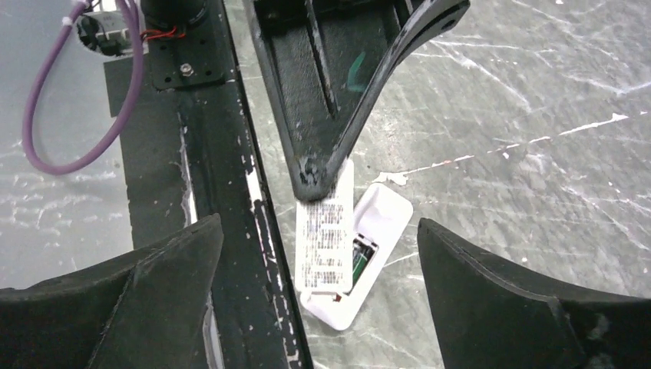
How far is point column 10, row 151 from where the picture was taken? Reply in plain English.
From where the picture was taken, point column 10, row 151 is about 302 millimeters away.
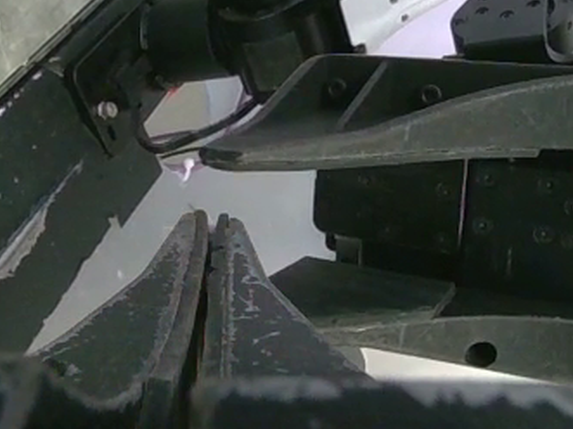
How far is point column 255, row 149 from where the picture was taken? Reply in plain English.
From where the picture was taken, point column 255, row 149 is about 176 millimeters away.
